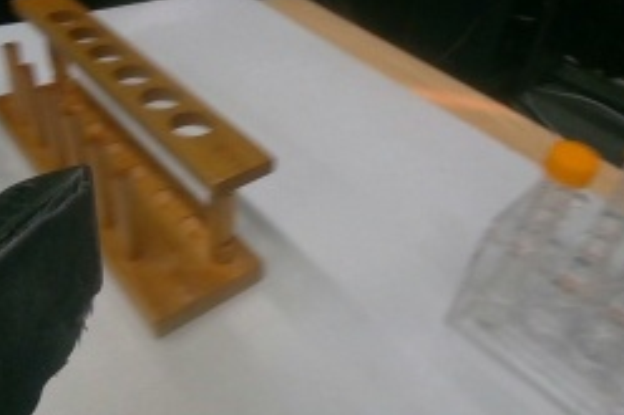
camera to the orange cap @ (572, 162) distance pls
Use mm.
226 millimeters
The orange cap @ (572, 162) width? Use mm.
21 millimeters
